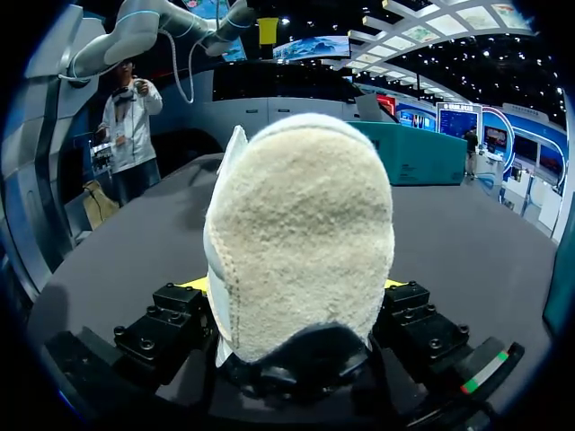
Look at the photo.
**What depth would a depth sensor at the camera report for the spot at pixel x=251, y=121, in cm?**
Approx. 229 centimeters.

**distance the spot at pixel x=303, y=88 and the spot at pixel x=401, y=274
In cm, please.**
Approx. 273 centimeters.

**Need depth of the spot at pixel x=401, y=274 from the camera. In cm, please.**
Approx. 15 centimeters.

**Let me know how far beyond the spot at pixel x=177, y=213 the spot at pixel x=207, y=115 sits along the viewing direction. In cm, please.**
Approx. 191 centimeters.

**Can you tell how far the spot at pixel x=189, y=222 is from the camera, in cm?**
Approx. 25 centimeters.

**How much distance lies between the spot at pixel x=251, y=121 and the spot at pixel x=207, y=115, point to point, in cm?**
Approx. 62 centimeters.

